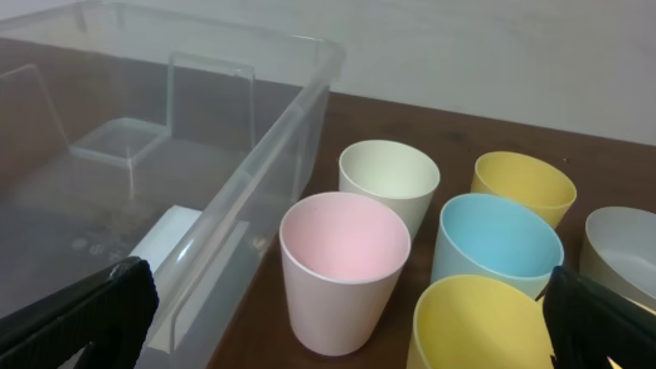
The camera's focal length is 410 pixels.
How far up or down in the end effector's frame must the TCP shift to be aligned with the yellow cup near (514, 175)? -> You'd move 3.8 in down.
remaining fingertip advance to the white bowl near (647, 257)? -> 8.7 in in the pointing direction.
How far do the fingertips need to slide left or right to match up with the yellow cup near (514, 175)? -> Around 5.7 in right.
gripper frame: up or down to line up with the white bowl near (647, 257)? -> Go down.
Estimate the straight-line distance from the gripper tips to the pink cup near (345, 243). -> 7.5 in from the fingertips.
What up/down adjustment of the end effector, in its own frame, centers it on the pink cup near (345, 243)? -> It's 4.2 in down in the gripper's frame.
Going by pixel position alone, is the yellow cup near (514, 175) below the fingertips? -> No.
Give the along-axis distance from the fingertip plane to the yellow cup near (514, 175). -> Around 9.4 in to go.
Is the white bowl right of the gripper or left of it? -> It's right for the white bowl.
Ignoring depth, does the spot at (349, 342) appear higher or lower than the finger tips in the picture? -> The spot at (349, 342) is lower in the picture.
